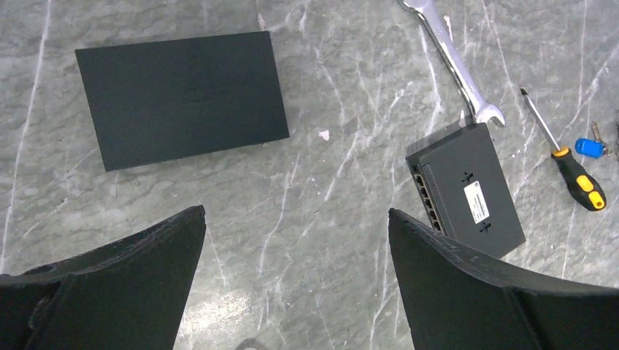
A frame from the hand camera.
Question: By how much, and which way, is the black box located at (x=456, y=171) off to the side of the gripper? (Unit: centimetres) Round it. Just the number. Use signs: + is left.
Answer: -17

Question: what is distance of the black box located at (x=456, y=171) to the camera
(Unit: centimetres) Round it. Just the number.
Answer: 35

